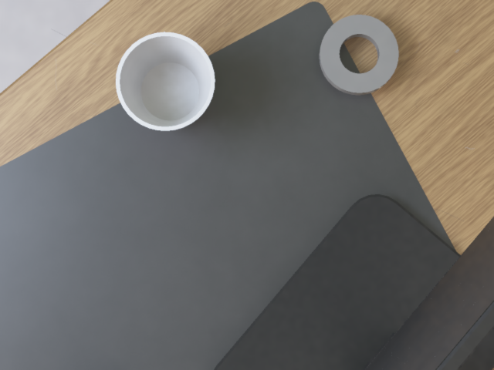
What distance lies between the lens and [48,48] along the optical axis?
2097mm

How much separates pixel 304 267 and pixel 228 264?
0.202 feet

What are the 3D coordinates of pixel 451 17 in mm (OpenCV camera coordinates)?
(166, -136, 1492)

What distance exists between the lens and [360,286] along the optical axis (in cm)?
147.1

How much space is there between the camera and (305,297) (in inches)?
57.90

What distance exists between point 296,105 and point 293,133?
0.076 feet

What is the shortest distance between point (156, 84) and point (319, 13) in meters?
0.14

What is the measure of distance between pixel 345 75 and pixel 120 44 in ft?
0.61

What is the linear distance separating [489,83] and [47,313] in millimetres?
403

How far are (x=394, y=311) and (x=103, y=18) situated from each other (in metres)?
0.33

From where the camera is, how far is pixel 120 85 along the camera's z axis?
1.41 metres

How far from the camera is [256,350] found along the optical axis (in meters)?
1.47

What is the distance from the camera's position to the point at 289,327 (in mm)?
1470

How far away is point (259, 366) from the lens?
1.47 m

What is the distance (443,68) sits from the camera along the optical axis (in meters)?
1.49

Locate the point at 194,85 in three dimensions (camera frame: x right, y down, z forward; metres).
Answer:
(-0.042, -0.080, 1.485)

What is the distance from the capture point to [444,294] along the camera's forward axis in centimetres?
121.9

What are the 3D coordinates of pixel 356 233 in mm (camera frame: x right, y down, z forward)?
(88, 39, 1473)
